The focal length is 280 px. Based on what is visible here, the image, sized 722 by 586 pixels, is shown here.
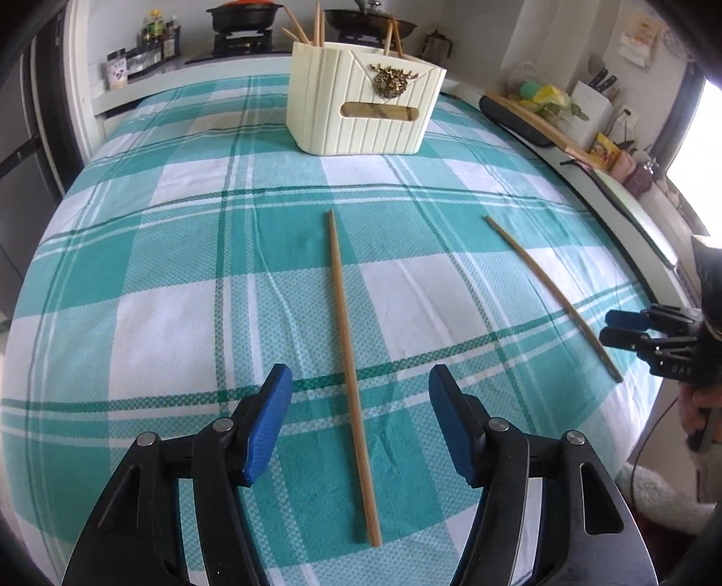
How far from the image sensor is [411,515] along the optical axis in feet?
0.354

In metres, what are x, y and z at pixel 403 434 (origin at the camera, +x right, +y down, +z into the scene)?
(0.024, 0.072, 0.134)

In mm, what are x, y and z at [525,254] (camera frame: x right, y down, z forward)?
(170, -45, 247)

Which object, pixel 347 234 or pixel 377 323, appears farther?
pixel 347 234

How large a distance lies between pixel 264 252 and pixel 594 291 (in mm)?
358

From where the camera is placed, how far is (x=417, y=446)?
131 millimetres

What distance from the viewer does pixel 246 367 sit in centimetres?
13.9

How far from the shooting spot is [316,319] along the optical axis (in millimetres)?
165

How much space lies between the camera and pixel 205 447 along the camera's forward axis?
0.204 feet

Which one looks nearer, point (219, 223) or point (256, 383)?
point (256, 383)

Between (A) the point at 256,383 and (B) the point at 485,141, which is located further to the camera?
(B) the point at 485,141

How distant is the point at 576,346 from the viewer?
0.193 metres

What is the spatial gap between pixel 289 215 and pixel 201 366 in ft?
0.444

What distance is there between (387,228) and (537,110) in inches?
37.15

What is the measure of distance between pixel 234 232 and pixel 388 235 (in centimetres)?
12.0

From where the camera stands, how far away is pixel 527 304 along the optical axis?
20.8 centimetres

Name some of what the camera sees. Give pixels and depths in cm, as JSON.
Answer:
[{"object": "cream holder", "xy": [365, 107], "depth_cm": 24.2}]

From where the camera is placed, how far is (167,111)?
0.334 metres
